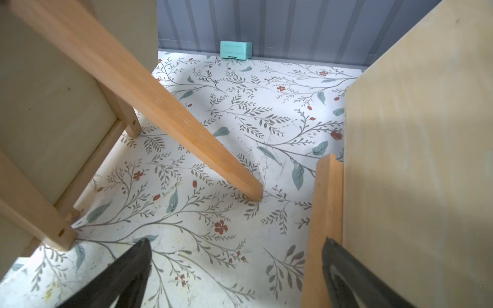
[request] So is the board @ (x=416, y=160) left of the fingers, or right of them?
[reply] right
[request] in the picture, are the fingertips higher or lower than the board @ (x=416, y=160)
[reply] lower
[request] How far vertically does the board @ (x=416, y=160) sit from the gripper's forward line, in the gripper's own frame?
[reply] up 3.5 centimeters
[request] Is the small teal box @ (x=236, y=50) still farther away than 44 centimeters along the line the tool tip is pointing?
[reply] no
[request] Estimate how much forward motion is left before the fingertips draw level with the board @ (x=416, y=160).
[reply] 3.3 centimeters
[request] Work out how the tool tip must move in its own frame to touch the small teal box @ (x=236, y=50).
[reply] left 0.8 centimeters, then up 10.3 centimeters, then forward 34.7 centimeters
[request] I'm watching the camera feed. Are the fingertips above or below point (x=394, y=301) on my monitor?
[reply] above
